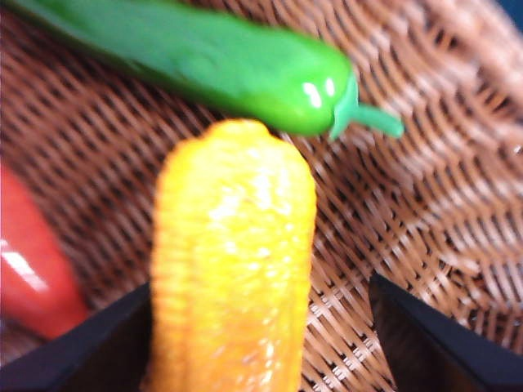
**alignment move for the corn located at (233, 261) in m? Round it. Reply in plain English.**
Slide 0.01 metres left and 0.02 metres up.

